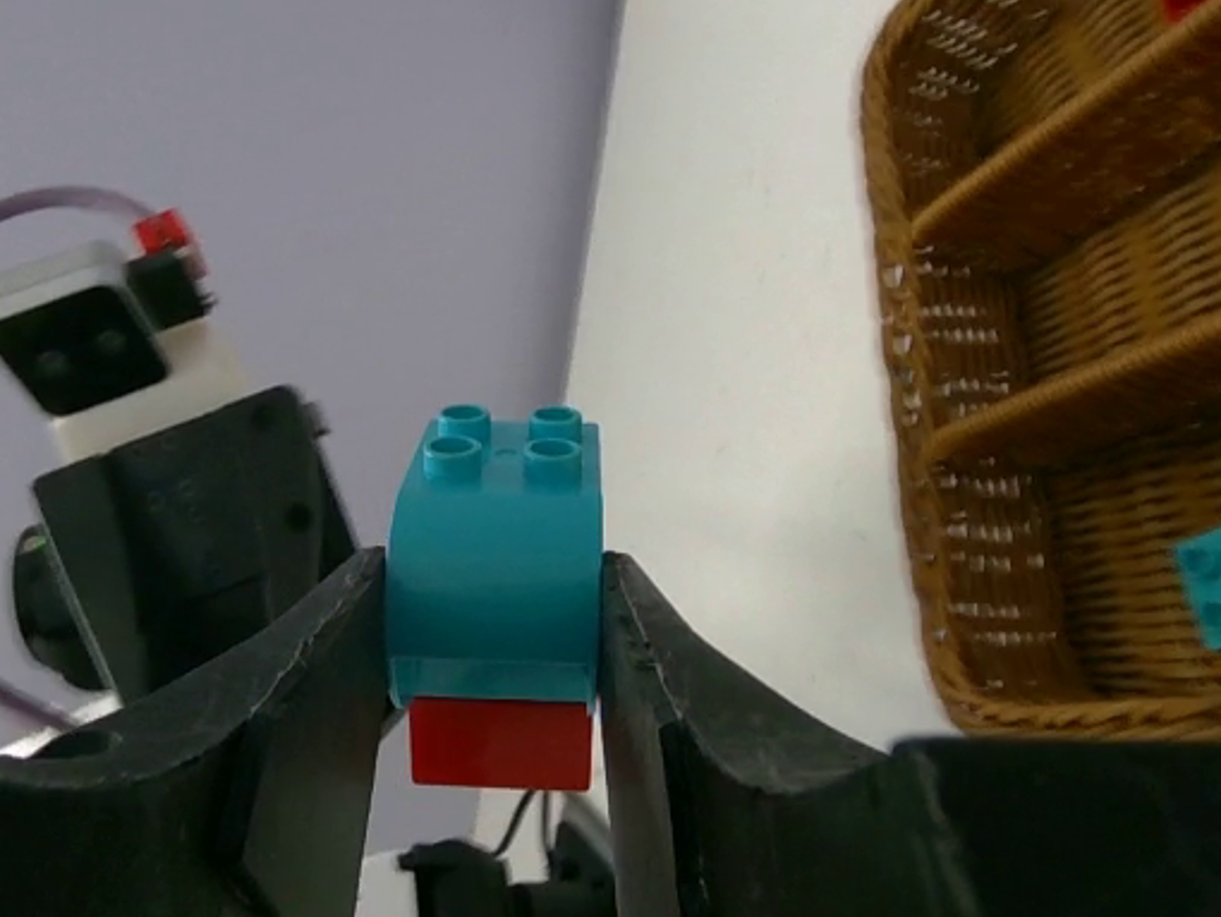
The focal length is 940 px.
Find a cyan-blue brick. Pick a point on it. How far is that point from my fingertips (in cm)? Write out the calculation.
Where the fingertips would meet: at (495, 572), depth ≈ 14.9 cm
Cyan-blue brick: at (496, 542), depth ≈ 14.2 cm
Forward = object depth − fingertip depth = 14.2 − 14.9 = -0.7 cm
Right of the fingertips ≈ 0.0 cm
Down from the fingertips ≈ -0.5 cm
Straight-line distance = √(forward² + right² + down²) = √((-0.7)² + 0.0² + (-0.5)²) = 0.9 cm
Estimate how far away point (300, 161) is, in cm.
81.6
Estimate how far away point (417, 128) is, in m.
0.844
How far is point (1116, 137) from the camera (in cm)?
29.3
